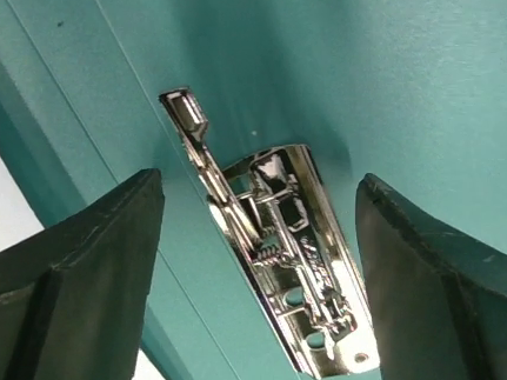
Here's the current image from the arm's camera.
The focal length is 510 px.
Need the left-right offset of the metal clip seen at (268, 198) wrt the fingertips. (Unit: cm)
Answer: Right 0.4 cm
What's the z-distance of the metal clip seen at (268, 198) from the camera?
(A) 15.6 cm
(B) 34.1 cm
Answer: A
